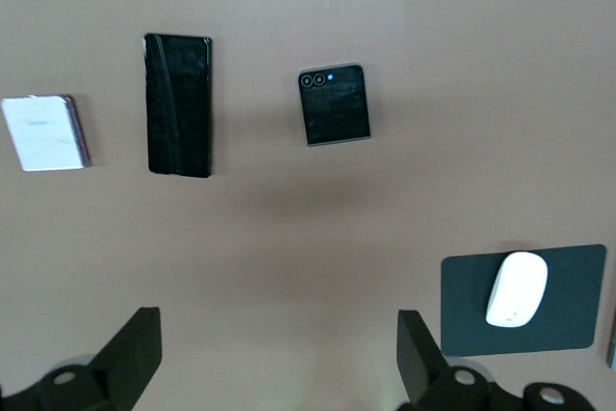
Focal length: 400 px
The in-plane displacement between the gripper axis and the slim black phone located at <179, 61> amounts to 12.5 centimeters to the left and 15.1 centimeters up.
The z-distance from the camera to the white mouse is 49.4 centimeters.
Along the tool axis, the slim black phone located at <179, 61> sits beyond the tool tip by 27.8 centimeters.
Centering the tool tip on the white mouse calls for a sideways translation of 27.6 centimeters to the right.
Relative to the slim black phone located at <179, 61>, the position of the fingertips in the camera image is lower.
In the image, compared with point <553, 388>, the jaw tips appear higher.
